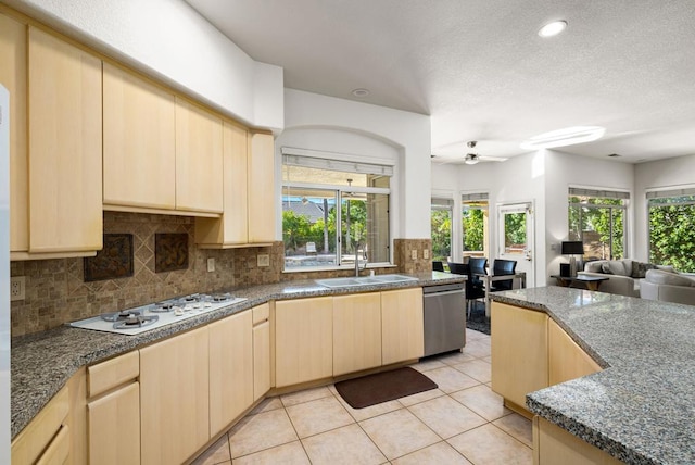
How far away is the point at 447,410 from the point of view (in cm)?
251

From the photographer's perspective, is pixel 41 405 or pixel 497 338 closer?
pixel 41 405

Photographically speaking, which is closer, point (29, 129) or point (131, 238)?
point (29, 129)

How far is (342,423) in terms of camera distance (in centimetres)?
235

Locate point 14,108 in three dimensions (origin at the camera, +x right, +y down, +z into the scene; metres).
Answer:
(-1.35, -0.50, 1.29)

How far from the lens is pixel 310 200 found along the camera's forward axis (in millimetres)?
3584

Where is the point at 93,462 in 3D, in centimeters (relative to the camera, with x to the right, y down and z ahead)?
(-107, 97, 135)

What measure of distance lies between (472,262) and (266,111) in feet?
15.2

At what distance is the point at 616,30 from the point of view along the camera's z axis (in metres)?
2.39

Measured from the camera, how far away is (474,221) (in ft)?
23.8

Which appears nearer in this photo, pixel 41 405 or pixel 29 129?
pixel 41 405

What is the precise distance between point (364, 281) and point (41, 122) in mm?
2759

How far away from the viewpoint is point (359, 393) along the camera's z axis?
2.78 meters

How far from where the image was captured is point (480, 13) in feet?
7.19

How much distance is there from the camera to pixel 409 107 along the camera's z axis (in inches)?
150

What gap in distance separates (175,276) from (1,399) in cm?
185

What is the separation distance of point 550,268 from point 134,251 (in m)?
6.52

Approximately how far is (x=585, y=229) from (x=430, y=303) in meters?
5.38

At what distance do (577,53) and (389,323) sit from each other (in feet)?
9.50

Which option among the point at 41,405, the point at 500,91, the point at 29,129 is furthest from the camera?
the point at 500,91

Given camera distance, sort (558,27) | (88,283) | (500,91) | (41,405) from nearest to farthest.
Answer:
(41,405), (88,283), (558,27), (500,91)

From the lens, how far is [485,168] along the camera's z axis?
23.0 feet

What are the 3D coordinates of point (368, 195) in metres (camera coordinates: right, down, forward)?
(0.26, -0.46, 3.95)
